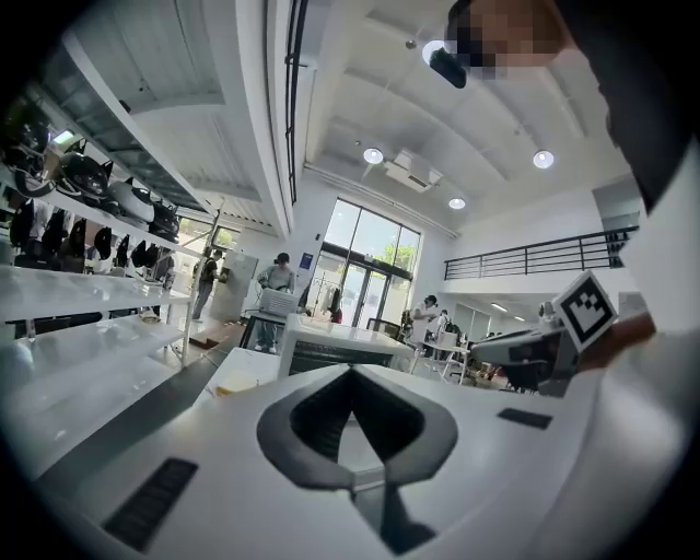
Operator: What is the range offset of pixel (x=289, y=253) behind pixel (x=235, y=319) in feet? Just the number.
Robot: 3.0
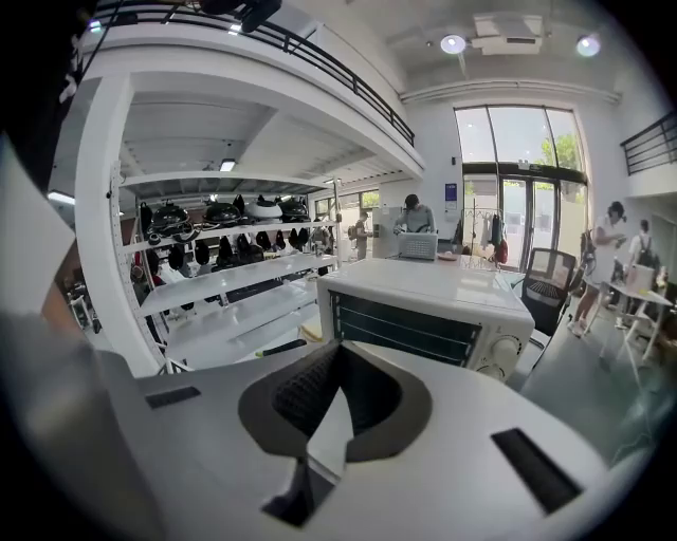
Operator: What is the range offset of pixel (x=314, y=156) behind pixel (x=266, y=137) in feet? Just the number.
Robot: 3.5
